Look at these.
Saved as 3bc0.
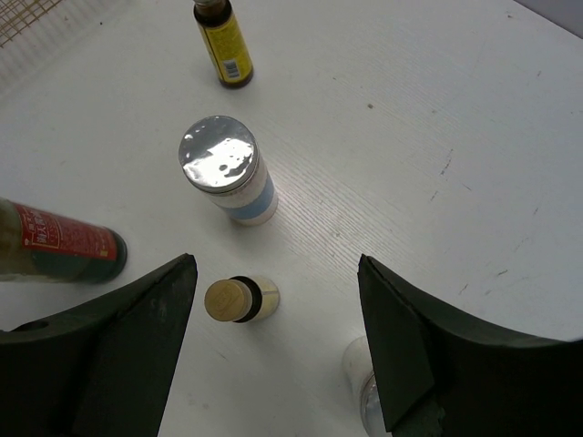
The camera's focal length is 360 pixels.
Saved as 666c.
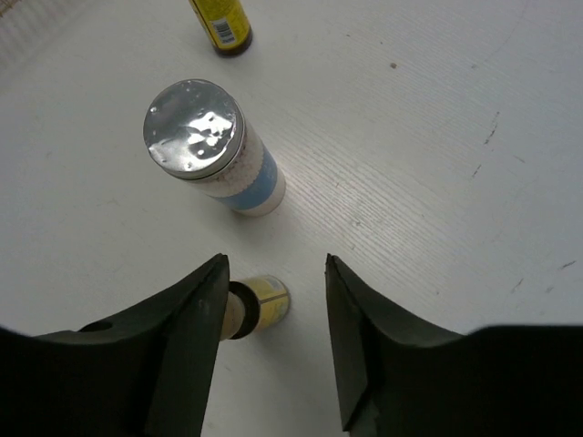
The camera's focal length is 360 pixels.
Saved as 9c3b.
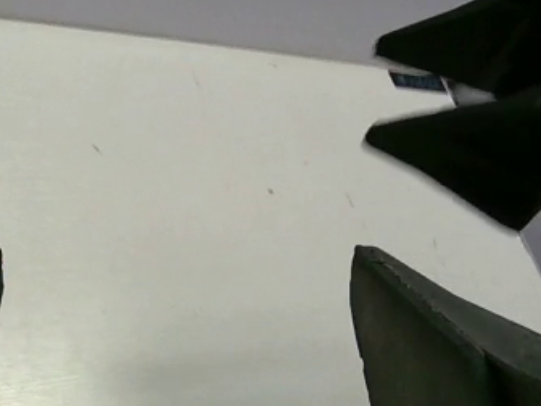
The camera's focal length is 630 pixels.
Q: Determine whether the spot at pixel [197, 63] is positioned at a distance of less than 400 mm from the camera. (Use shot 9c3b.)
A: No
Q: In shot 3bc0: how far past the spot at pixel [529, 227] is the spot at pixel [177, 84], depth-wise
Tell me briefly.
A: 59 mm behind.
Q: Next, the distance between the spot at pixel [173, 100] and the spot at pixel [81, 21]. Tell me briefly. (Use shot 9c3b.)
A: Just about 141 mm.
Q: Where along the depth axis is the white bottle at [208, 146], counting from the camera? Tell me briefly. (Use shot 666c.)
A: 198 mm from the camera.
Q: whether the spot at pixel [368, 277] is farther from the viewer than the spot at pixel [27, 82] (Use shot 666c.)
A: No
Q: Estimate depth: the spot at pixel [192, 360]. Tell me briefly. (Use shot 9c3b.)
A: Maybe 590 mm.
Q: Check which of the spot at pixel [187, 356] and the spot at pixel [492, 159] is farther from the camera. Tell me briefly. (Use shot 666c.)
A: I'd go with the spot at pixel [492, 159].
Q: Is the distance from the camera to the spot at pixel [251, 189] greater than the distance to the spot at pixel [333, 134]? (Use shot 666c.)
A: No
